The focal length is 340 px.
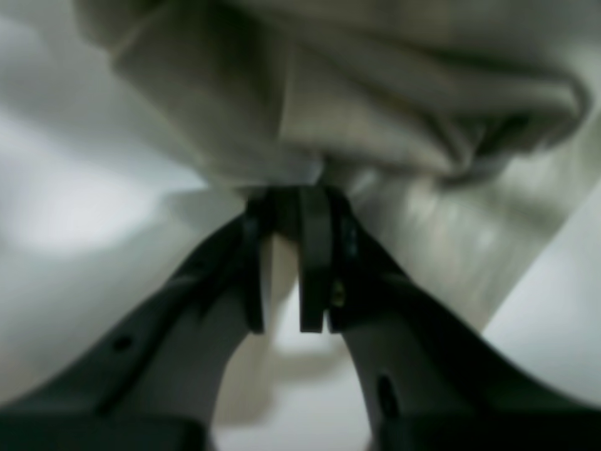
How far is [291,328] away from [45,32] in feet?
0.432

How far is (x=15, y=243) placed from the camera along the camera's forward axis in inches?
4.29

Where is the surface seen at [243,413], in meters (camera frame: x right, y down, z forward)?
(-0.022, 0.072, 0.129)

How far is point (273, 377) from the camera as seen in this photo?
13.0 centimetres

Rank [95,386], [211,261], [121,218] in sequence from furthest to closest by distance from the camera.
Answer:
[121,218] > [211,261] > [95,386]

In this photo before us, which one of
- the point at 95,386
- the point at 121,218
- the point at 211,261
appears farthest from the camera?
the point at 121,218

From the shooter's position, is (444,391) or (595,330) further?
(595,330)

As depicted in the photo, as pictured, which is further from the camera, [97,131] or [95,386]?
[97,131]

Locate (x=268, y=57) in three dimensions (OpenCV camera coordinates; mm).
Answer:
(-11, -56, 114)

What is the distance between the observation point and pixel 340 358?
134 mm

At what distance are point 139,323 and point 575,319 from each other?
0.597ft

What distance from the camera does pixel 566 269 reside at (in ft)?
0.501

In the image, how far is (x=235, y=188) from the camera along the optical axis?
115 millimetres

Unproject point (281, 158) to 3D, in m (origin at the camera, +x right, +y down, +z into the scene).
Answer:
(-0.006, -0.023, 0.115)

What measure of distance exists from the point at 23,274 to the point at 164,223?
47 mm

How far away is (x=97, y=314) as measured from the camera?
113 millimetres

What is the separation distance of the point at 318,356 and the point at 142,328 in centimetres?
8.5

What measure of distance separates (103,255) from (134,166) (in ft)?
0.106

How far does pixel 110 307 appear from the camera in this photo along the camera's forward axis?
0.114m

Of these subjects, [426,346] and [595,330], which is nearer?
[426,346]

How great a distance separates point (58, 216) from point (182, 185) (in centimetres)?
4.1

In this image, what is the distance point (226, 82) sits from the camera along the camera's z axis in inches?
4.38

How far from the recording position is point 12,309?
0.357 feet
